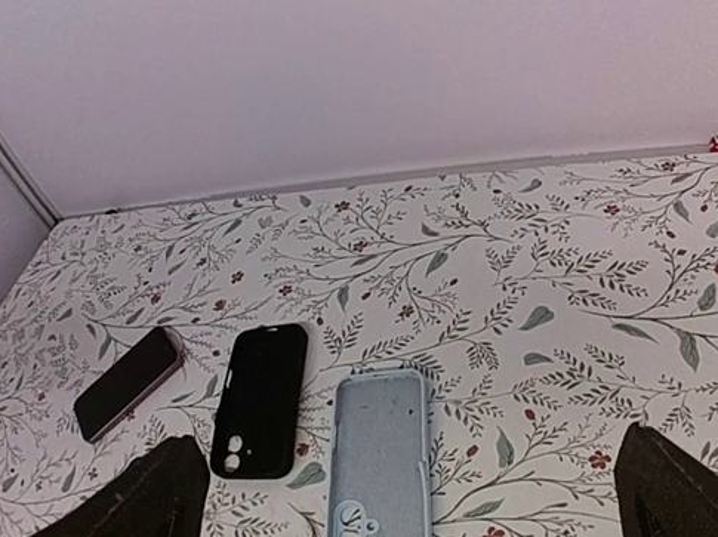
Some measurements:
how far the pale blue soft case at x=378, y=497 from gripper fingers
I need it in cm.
28.1
